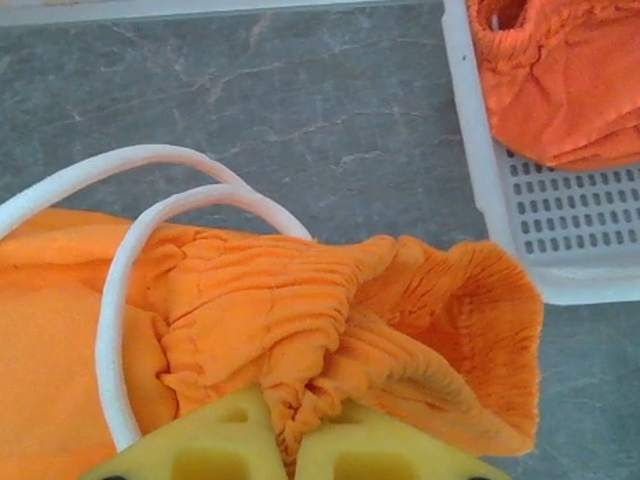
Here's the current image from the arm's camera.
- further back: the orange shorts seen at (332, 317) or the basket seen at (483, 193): The basket.
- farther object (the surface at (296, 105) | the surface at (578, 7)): The surface at (296, 105).
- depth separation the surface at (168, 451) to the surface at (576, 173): 359mm.
